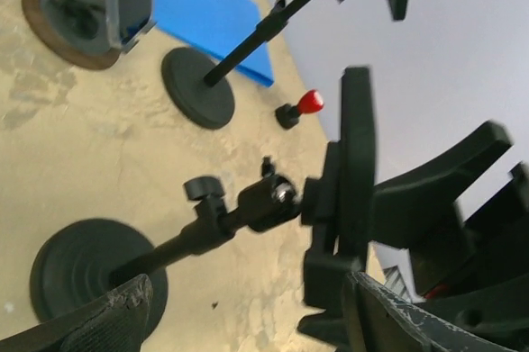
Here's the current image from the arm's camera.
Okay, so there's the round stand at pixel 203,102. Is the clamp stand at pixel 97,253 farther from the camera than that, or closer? closer
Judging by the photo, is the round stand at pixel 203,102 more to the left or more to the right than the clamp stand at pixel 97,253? right
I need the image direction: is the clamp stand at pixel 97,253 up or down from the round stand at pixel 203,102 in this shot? down
